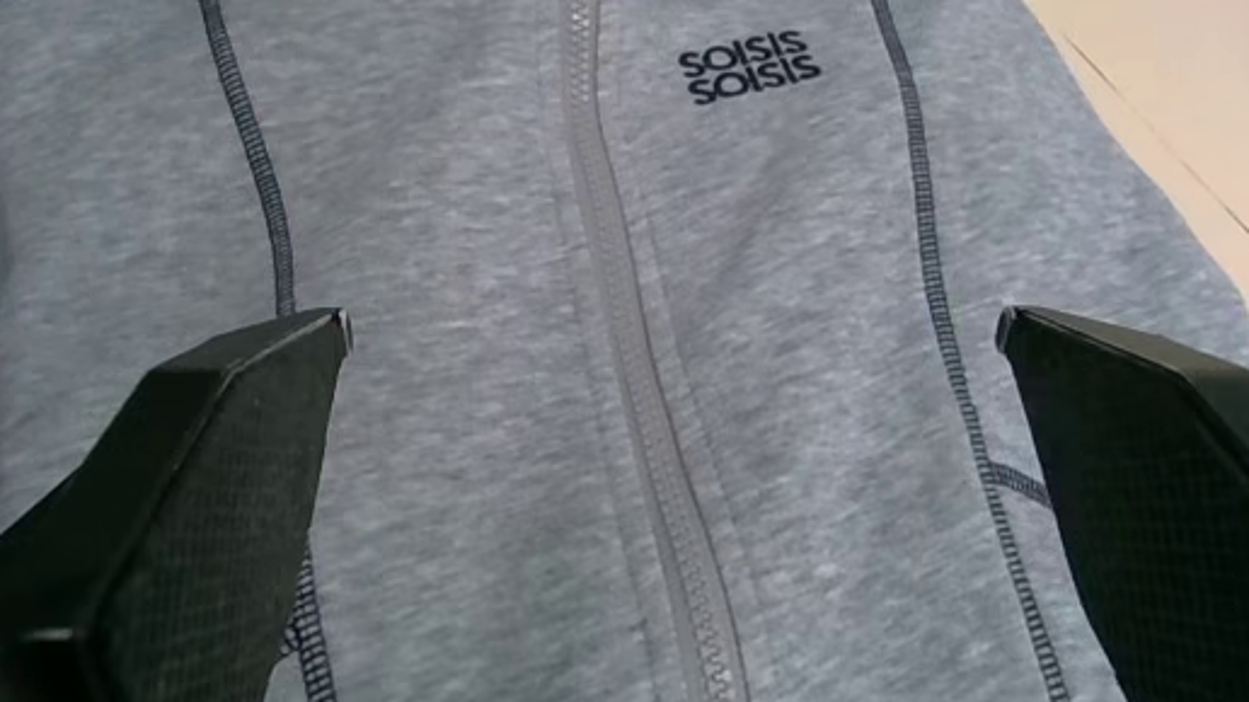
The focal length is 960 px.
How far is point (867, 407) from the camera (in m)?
0.24
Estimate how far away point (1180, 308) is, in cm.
26.7
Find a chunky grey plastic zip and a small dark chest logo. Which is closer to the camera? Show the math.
Chunky grey plastic zip: at (708, 637), depth ≈ 20.0 cm
Small dark chest logo: at (751, 64), depth ≈ 29.6 cm
Compare the depths: 20.0 < 29.6
Closer: chunky grey plastic zip
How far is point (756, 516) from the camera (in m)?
0.22
